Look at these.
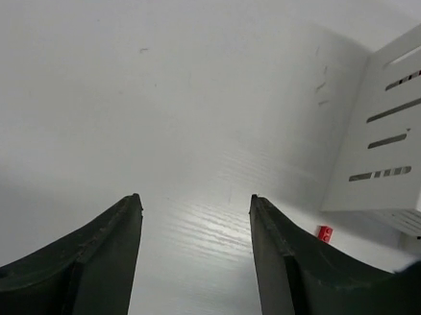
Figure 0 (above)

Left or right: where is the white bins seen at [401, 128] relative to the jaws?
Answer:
Right
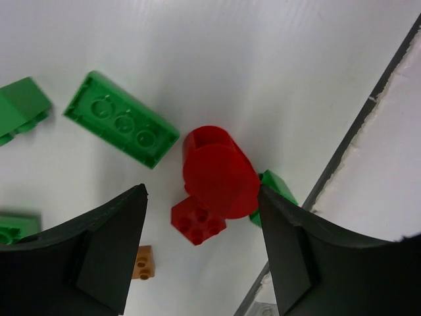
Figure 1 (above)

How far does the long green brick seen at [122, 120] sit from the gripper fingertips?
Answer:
About 0.067 m
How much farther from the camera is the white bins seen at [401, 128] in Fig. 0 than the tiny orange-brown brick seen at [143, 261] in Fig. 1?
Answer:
0.093 m
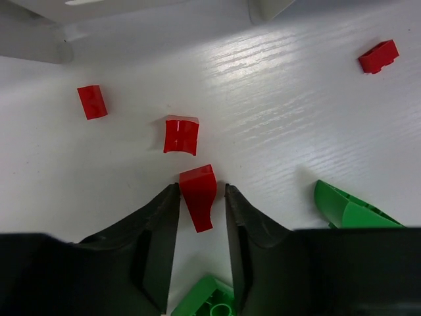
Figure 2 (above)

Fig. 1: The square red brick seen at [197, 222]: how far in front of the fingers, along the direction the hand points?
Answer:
About 0.006 m
